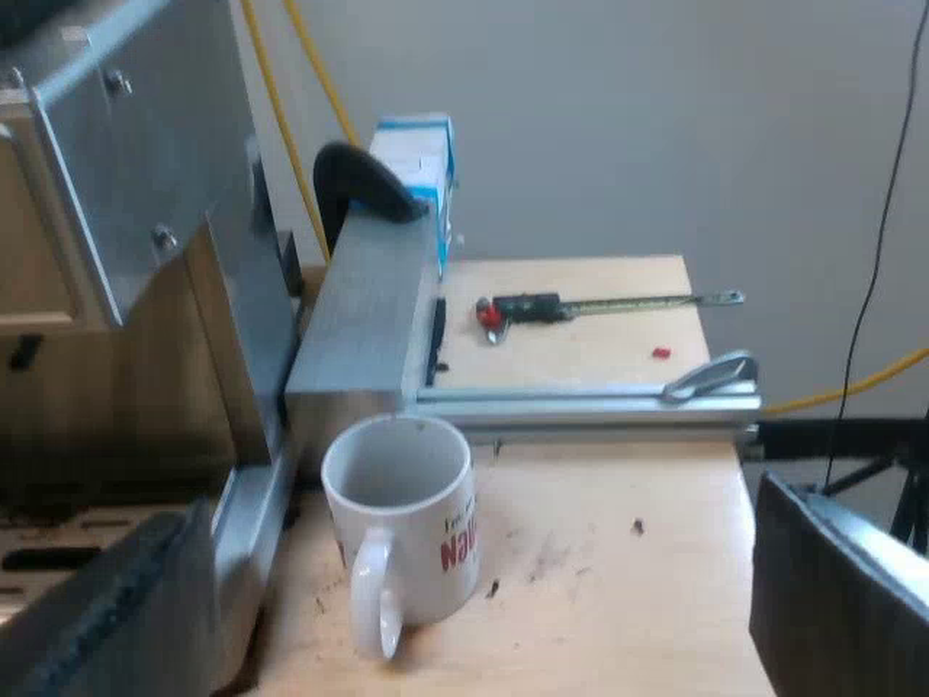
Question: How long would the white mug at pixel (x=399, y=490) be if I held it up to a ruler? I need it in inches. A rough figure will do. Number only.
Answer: 5

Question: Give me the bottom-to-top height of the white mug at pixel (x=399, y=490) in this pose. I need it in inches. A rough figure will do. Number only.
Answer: 4

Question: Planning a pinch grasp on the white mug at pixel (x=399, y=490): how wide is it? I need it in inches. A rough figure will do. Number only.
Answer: 3

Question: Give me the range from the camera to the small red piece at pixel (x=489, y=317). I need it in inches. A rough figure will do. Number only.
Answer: 30

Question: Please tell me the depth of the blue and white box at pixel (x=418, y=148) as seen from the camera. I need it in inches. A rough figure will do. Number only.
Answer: 36

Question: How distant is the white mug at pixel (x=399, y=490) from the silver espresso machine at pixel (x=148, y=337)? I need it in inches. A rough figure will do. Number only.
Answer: 7

